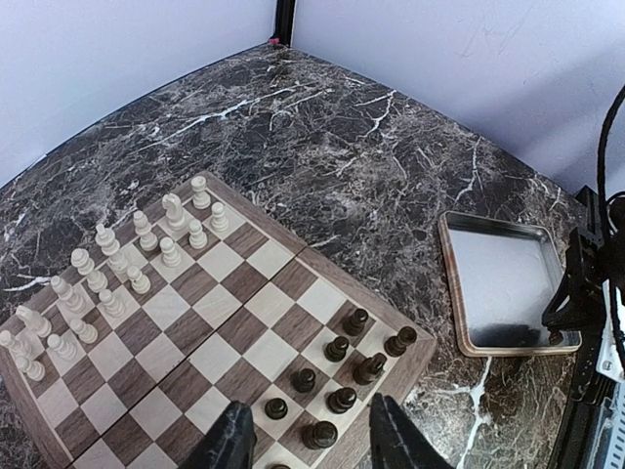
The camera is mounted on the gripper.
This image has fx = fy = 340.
Operator: Looking at this photo, what's the depth of the spot at (75,179)? A rough figure will do. Reply in plain English.
Robot: I'd say 35 cm.
Operator: Tell me the distance between the camera and the spot at (588,345). A rough figure will do. Reply in plain English.
Robot: About 28 cm.
Operator: For this image, determine the depth of the spot at (404,206). A rough figure will do. Reply in plain English.
Robot: I'd say 38 cm.
Operator: Give the depth of the spot at (268,376) relative to the camera. A rough figure will do. Reply in plain English.
Robot: Its depth is about 23 cm.
Operator: In this picture, how far from the camera is the spot at (464,451)? A rough figure will do. Reply in plain English.
Robot: Around 22 cm.
